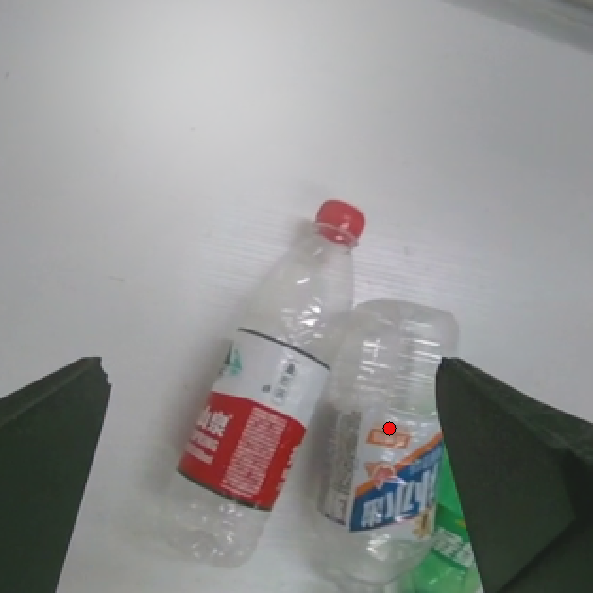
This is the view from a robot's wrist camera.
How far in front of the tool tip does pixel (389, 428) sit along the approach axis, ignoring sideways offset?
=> 6.6 cm.
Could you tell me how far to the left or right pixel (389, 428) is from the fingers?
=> Right 6.3 cm.
